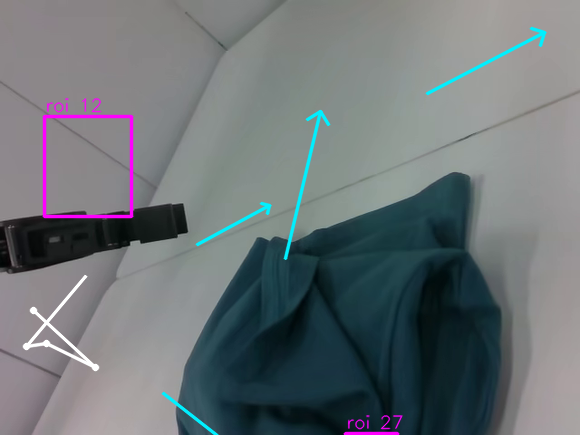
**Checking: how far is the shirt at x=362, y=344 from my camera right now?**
Depth: 14.2 inches.

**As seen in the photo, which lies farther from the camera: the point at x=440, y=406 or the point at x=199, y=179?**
The point at x=199, y=179 is farther.

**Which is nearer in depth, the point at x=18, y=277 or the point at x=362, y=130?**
The point at x=362, y=130, it seems.

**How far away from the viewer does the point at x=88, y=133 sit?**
I'd estimate 39.6 inches.

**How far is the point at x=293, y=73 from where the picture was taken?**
I'd estimate 33.3 inches.

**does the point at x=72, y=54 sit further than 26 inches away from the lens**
Yes.

